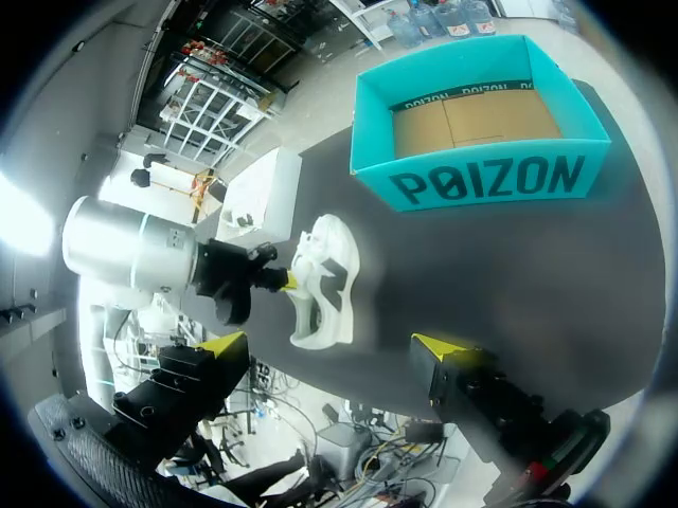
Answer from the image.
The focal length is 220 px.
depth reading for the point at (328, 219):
48.4 cm
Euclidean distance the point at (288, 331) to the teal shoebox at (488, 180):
56.4 cm
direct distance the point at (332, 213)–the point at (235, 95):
320.7 cm
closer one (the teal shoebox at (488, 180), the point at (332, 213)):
the teal shoebox at (488, 180)
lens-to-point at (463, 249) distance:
33.3 cm
